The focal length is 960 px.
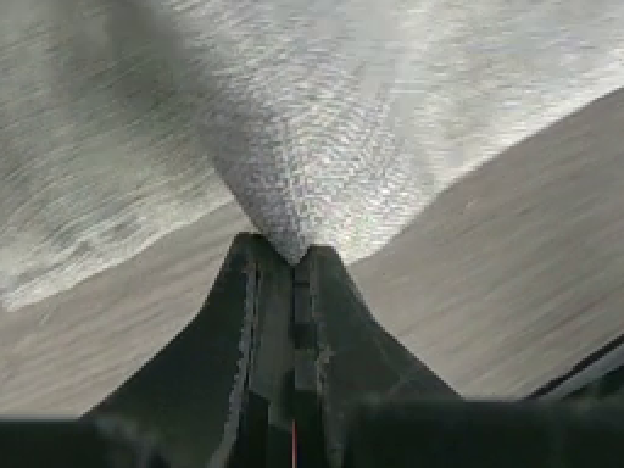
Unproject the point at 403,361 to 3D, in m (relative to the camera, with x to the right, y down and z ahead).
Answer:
(0.009, 0.012, 0.096)

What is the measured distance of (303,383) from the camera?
0.09 metres

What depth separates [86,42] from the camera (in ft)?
0.45

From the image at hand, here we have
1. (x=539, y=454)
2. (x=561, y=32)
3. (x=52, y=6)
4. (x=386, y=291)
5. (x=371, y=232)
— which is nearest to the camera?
(x=539, y=454)

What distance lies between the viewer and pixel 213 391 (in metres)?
0.09

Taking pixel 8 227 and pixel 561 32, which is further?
pixel 561 32

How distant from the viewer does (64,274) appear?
16.5 cm

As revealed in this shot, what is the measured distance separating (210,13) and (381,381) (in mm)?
64

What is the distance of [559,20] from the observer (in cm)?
18.1

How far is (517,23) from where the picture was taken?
0.18 meters

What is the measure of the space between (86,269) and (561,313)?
0.20 meters

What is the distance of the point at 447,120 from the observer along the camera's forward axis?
0.581ft

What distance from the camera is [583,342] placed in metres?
0.35

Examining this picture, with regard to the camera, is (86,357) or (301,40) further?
(86,357)

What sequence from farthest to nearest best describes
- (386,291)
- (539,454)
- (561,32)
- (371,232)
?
(386,291), (561,32), (371,232), (539,454)

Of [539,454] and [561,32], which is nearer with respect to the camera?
[539,454]

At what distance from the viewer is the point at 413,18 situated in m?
0.16

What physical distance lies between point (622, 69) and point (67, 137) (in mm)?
114

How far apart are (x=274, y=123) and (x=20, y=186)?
0.04 metres

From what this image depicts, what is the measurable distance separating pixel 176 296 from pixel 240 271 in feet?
0.22

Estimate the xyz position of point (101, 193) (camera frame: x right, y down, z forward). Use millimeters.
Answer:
(-34, -7, 154)

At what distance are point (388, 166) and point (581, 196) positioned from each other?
0.15 m

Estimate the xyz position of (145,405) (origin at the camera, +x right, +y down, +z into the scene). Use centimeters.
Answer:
(-1.4, 1.5, 8.4)
